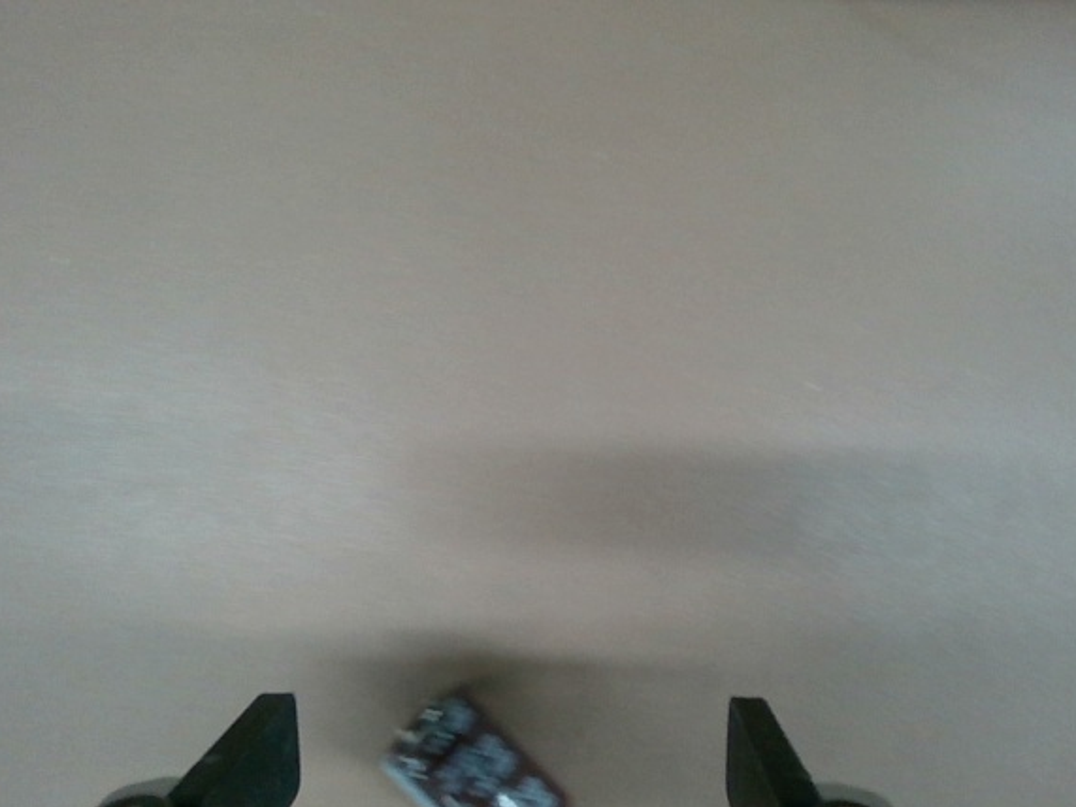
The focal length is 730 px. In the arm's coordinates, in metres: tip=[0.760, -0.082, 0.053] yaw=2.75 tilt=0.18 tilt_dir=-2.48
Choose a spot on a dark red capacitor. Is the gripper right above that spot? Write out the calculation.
Dark red capacitor: at (475, 789)
Where the gripper would land: (508, 680)
Offset right in the picture ≈ -0.009 m
Offset up in the picture ≈ -0.022 m
Picture right, in the arm's axes = (cos(yaw), sin(yaw)) = (cos(2.75), sin(2.75)) = (-0.924, 0.382)
Picture up, in the arm's axes = (-sin(yaw), cos(yaw)) = (-0.382, -0.924)
Move = offset right × picture right + offset up × picture up = -0.009 × (-0.924, 0.382) + (-0.022) × (-0.382, -0.924) = (0.017, 0.017) m
Goal = tip + move = (0.760, -0.082) + (0.017, 0.017) = (0.777, -0.065) m
Distance to move = √(0.017² + 0.017²) = 0.024 m
Lined up (within 0.02 m)? 0.024 ≥ 0.02, so no
